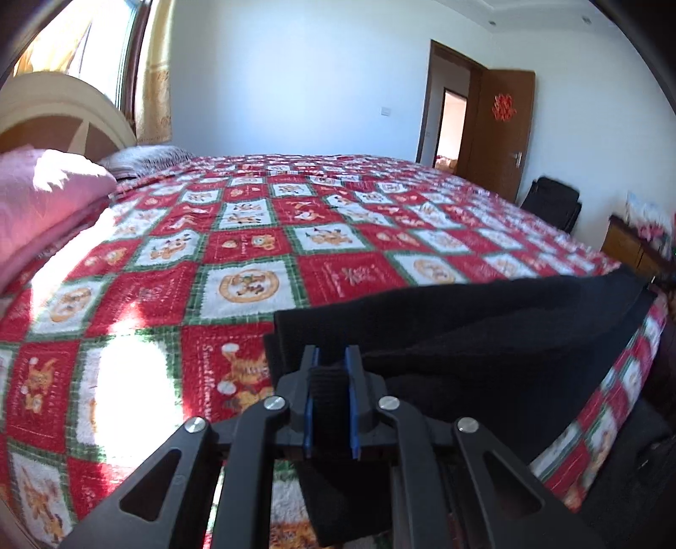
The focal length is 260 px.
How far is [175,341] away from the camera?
0.492 ft

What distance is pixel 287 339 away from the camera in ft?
0.48

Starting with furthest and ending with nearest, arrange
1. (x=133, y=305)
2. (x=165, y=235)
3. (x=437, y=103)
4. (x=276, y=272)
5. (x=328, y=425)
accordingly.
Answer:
(x=437, y=103) > (x=165, y=235) > (x=276, y=272) > (x=133, y=305) > (x=328, y=425)

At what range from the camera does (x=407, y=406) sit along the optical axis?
2.91 inches

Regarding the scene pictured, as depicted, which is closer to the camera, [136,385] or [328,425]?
[328,425]

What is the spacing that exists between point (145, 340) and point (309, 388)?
134 mm

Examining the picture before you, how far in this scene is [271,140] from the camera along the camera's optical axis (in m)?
1.95

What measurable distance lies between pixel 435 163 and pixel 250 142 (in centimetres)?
366.9

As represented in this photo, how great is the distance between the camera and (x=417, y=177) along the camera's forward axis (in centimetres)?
95.8

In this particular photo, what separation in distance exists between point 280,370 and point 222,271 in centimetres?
12.7

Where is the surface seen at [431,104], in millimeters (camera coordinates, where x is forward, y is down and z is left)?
(3381, -3182, -1756)

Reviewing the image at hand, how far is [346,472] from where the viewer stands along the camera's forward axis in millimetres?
98

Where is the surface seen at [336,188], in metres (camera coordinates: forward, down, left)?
(0.579, -0.236, -0.015)

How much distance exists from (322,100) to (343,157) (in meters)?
1.09

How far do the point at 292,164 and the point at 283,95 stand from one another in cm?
151.0

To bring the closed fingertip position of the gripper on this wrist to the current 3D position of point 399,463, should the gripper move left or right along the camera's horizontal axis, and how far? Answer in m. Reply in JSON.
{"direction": "right", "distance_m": 0.018}

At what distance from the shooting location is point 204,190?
0.49m

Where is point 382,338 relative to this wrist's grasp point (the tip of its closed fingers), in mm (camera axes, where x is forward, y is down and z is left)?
(36, -1, -35)

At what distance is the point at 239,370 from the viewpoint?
0.466ft

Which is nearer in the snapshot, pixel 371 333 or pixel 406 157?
pixel 371 333

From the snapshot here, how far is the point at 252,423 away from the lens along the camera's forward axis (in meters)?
0.07

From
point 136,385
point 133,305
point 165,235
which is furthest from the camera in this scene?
point 165,235

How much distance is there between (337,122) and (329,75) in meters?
0.48

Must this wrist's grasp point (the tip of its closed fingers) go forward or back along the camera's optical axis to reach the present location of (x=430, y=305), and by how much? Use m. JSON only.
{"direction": "forward", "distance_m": 0.061}

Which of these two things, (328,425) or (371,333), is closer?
(328,425)

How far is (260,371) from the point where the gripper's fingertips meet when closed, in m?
0.05

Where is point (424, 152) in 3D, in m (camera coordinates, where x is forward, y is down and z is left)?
(3.891, -2.396, -1.672)
